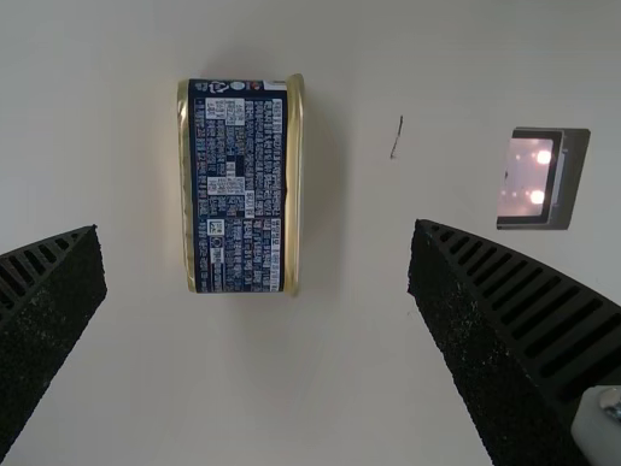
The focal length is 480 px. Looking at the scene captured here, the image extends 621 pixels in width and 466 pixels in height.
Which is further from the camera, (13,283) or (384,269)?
(384,269)

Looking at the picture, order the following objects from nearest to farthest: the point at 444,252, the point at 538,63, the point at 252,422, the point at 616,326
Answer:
the point at 616,326
the point at 444,252
the point at 538,63
the point at 252,422

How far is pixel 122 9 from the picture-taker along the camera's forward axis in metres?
0.22

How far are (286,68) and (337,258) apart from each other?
0.358ft

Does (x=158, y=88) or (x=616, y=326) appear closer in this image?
(x=616, y=326)

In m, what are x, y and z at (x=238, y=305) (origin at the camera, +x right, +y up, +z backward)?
(-0.042, -0.042, -0.275)

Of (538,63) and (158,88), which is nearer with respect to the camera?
(158,88)

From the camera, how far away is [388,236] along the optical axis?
0.925 ft

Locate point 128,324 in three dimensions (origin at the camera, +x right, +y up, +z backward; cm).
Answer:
(-10.4, -5.2, -26.4)

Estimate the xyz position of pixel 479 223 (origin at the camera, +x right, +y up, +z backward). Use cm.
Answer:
(10.2, 0.6, -29.4)

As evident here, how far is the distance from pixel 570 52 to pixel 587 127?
0.152 ft

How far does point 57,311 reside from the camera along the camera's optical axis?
9.9 cm

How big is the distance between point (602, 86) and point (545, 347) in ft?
0.88

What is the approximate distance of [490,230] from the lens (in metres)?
0.30

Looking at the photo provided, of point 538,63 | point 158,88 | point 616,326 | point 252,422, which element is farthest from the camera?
point 252,422

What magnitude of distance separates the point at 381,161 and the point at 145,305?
15.6cm

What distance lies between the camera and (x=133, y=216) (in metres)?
0.25

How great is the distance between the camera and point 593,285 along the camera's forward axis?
1.086 ft

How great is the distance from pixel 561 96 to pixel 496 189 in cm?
6.4

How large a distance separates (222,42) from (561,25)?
186mm

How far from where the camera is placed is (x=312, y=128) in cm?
25.4

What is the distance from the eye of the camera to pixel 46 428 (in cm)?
27.2

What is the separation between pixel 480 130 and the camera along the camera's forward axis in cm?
27.6
